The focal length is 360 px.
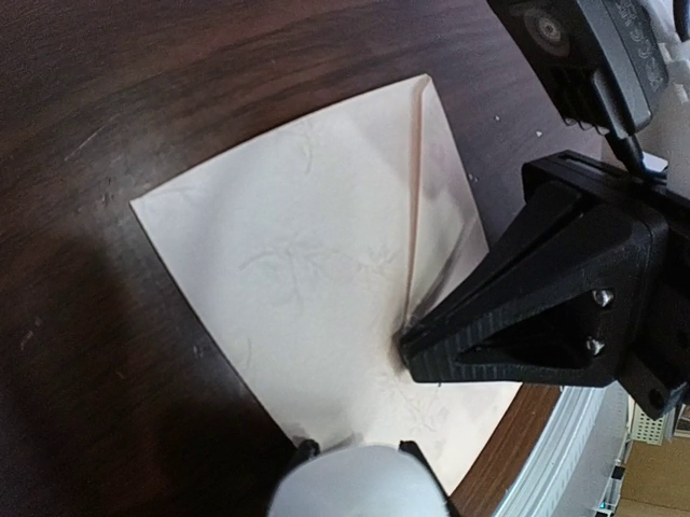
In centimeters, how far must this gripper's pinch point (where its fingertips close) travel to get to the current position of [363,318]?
4.1

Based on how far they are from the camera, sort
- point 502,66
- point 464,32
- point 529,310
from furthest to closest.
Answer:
point 502,66, point 464,32, point 529,310

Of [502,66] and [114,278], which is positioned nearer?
[114,278]

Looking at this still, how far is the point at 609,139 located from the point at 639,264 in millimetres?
38

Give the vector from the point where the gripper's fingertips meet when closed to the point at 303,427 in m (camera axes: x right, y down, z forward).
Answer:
(-0.015, -0.009, 0.000)

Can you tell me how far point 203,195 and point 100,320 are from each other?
3.6 cm

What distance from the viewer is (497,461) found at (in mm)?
171

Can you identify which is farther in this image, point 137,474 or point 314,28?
point 314,28

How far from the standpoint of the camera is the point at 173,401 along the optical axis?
7.2cm

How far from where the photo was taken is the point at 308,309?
0.313ft

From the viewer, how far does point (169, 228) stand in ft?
0.238

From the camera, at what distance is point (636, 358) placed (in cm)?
9.6

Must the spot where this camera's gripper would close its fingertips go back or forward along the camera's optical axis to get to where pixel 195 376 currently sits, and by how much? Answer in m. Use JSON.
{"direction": "back", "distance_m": 0.017}

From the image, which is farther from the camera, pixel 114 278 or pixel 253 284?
pixel 253 284

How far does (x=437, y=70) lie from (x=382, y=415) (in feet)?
0.447

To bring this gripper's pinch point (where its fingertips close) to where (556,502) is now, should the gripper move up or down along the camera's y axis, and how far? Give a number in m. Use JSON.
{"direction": "down", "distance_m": 0.166}

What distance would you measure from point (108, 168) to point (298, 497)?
0.260ft

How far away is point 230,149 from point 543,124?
0.219 metres

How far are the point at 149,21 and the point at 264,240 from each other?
65 mm

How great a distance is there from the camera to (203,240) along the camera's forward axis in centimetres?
7.8

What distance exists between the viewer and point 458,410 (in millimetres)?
141

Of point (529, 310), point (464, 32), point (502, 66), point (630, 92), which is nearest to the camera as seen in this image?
point (630, 92)

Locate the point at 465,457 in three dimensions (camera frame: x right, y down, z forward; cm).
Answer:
(5.1, 8.6, 14.7)

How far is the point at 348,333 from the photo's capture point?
0.104 metres

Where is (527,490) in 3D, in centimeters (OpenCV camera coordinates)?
(12.3, 15.7, 20.5)

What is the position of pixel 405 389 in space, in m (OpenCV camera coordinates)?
(0.018, 0.041, 0.120)

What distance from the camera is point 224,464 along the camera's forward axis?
0.079 metres
